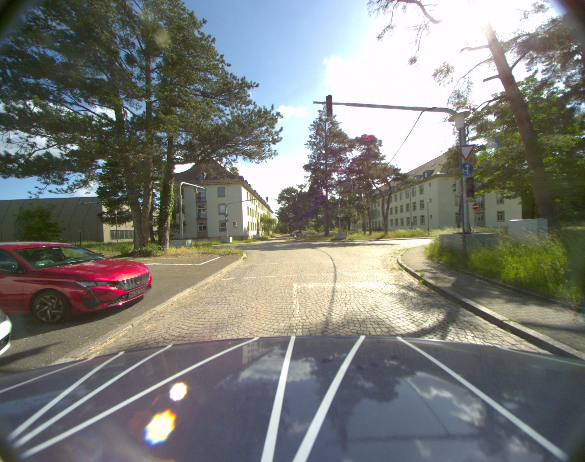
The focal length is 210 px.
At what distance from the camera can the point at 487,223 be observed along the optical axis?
138 ft

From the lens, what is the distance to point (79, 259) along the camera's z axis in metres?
4.97

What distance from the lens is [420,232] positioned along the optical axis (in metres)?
29.8

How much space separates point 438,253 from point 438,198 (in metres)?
41.1

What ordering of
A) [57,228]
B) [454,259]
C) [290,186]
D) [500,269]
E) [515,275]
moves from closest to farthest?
[515,275] → [500,269] → [454,259] → [57,228] → [290,186]

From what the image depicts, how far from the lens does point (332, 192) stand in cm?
3668

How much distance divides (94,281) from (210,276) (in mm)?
4443

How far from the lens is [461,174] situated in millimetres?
8705

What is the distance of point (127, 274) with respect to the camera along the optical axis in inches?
183

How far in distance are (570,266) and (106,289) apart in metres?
9.14

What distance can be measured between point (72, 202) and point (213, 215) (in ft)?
95.1

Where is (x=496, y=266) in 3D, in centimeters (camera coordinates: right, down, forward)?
(566, 92, 572)

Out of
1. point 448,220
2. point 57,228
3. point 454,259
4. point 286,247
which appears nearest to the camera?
point 454,259

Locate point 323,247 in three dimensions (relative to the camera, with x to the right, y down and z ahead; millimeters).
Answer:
(2781, 1314, 19393)

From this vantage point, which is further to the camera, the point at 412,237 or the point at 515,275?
the point at 412,237

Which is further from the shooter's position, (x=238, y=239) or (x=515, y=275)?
(x=238, y=239)

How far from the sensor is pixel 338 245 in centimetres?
2120

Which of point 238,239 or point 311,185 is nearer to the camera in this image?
point 311,185

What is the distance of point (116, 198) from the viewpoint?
32.1 m

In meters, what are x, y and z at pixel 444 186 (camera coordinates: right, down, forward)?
(30.65, -9.55, 41.83)

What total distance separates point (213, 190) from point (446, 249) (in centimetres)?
4121

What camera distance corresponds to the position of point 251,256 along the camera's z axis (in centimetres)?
1458

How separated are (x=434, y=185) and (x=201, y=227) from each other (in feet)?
164
